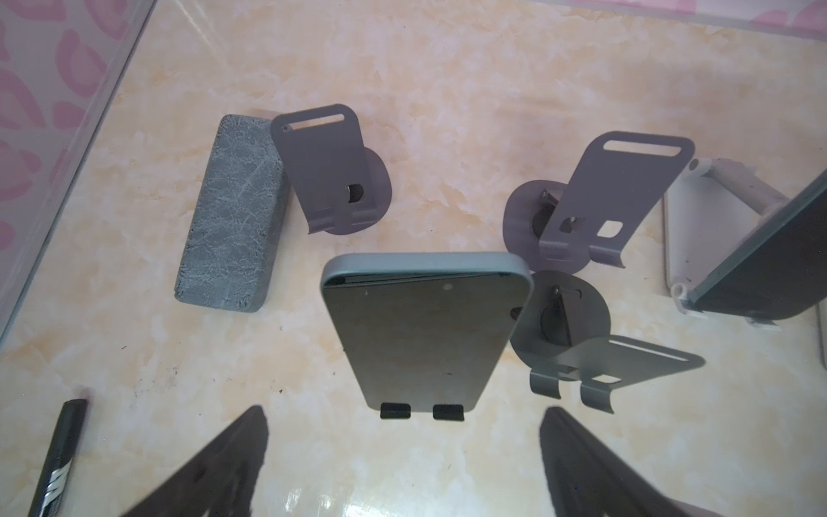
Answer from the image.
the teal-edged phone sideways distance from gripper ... 0.7 cm to the right
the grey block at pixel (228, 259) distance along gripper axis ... 14.9 cm
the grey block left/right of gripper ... left
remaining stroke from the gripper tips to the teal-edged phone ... 2.2 cm
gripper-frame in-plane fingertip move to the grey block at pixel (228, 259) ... 14.4 cm to the left, 2.0 cm down
